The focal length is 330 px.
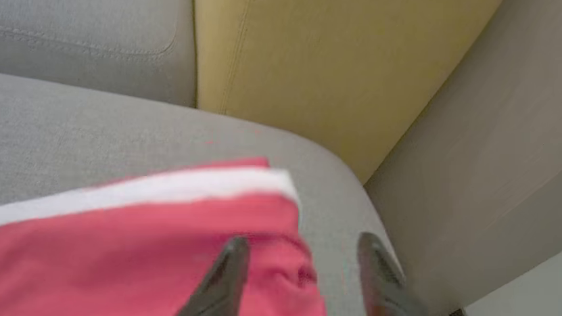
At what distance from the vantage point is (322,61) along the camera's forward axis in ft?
1.313

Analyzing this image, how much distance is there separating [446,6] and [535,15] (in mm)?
117

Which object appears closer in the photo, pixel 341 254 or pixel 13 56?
pixel 341 254

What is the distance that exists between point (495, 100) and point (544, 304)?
0.400m

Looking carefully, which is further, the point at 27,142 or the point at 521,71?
the point at 521,71

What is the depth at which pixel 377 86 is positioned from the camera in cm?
43.2

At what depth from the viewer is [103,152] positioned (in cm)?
26.0

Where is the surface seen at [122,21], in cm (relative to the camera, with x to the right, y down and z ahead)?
(-20.5, -17.3, 47.7)

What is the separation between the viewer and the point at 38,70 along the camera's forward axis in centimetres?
40.4

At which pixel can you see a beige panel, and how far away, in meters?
[542, 118], 0.373 meters

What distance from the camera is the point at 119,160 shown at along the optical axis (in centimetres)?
25.9

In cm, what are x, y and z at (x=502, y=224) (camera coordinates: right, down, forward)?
(28.7, 8.3, 40.7)

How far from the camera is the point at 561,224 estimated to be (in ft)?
1.409

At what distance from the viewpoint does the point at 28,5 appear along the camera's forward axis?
421mm

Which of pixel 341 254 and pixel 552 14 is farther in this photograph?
pixel 552 14

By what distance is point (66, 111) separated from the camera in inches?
11.15

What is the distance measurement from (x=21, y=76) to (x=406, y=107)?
1.520ft

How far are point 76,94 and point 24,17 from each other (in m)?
0.181
